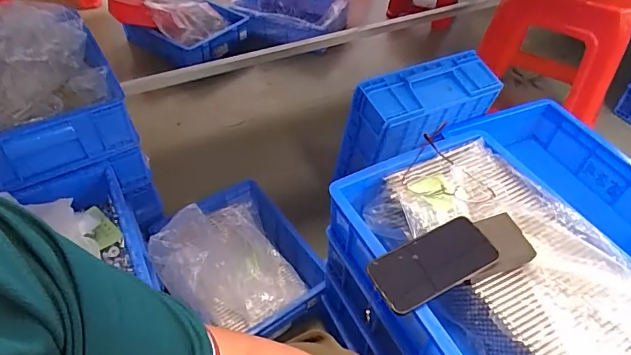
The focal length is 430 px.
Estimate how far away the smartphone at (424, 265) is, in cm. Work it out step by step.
Opposite edges: (380, 293), (484, 235)
Physical size across the line of sight ≈ 15.1 cm
Apparent size = √((484 − 380)² + (293 − 235)²) = 119 px
Depth = focal length × physical size / apparent size = 430 × 15.1 / 119 = 54.6 cm
